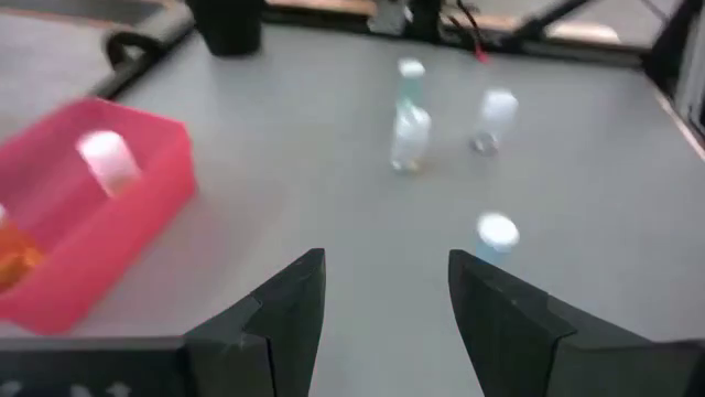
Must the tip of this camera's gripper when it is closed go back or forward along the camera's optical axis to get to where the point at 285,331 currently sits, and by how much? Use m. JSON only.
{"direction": "back", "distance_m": 0.043}

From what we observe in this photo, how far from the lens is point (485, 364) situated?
0.272 ft

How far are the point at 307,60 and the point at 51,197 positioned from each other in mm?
352

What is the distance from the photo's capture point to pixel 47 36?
7.151ft

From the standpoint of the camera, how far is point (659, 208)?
0.36 meters

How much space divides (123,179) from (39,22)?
115.72 inches

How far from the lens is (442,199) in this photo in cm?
35.4

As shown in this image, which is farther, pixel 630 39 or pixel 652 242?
pixel 630 39

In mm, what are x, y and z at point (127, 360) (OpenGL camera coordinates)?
(-23, -16, -35)

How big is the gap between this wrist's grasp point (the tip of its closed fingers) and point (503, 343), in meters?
0.04

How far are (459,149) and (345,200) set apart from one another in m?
0.15

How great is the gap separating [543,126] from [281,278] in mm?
453

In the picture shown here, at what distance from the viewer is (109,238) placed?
0.839 feet

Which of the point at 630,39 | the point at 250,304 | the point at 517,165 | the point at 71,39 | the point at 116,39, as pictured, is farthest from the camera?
the point at 71,39

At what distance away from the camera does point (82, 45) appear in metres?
2.14

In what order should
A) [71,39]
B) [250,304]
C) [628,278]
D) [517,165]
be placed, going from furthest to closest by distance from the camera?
[71,39]
[517,165]
[628,278]
[250,304]

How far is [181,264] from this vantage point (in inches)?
11.49

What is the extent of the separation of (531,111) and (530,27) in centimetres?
17.4

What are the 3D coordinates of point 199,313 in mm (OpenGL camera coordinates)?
(-116, -84, -265)

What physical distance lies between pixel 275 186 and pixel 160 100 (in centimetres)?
21.5

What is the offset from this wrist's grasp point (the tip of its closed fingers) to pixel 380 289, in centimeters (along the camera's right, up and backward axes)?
(1.0, -5.1, -17.5)

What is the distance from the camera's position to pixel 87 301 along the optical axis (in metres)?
0.26

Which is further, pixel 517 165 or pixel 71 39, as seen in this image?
pixel 71 39

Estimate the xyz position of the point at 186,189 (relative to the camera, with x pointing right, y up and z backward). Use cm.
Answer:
(-15.6, 1.2, -32.8)

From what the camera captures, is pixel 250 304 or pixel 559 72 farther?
pixel 559 72

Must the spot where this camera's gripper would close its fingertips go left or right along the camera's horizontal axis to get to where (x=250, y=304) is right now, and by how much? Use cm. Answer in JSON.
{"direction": "left", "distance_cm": 3.1}

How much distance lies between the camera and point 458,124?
17.19 inches
